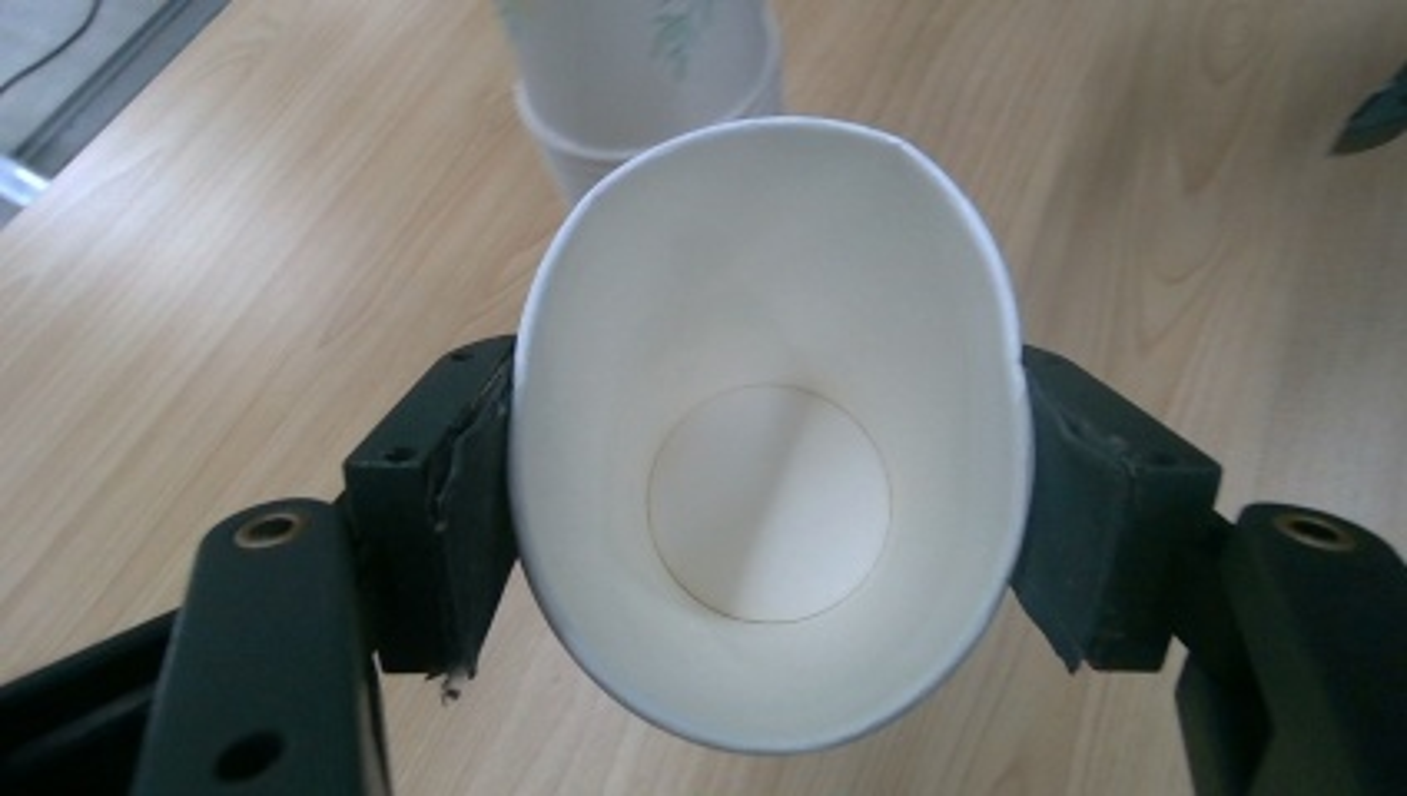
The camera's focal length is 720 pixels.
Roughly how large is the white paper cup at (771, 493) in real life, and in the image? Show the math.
Physical span ≈ 8.2 cm
Edge pixels: (771, 121), (771, 751)
Span in the image = 751 - 121 = 630 px
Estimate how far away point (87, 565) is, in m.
0.270
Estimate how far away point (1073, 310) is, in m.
0.251
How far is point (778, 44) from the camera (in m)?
0.192
